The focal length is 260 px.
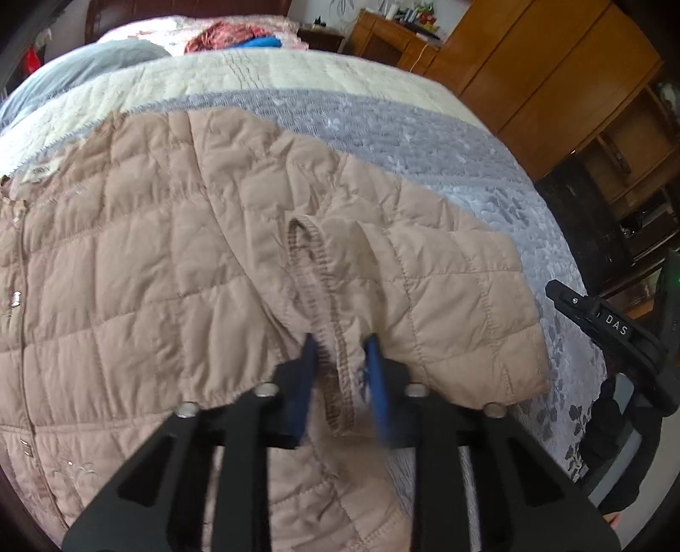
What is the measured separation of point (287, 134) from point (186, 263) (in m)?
0.128

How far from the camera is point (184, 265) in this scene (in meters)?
0.118

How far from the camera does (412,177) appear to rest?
22.8cm

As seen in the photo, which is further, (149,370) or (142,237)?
(142,237)

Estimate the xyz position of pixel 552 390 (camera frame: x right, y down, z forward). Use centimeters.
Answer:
(23.1, 12.2, 19.5)

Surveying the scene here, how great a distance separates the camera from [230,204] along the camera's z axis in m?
0.142

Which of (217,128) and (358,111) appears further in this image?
(358,111)

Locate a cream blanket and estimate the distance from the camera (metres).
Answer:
[256, 71], 0.240 metres

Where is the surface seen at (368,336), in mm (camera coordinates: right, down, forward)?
(12, 27, 118)

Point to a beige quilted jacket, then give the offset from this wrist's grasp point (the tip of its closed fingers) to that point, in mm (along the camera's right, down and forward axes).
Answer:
[140, 271], offset (-105, -39, -25)

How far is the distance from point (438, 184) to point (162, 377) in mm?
272

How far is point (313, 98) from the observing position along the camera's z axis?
0.238 meters

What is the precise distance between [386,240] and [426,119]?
27.3 cm

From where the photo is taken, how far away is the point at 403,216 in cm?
18.0

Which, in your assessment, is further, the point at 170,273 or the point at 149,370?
the point at 170,273

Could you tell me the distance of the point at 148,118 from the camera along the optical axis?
0.447ft

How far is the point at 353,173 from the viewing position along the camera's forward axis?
0.182 metres

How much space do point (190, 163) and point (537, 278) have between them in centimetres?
36.5

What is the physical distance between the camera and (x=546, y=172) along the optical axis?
3.101 feet
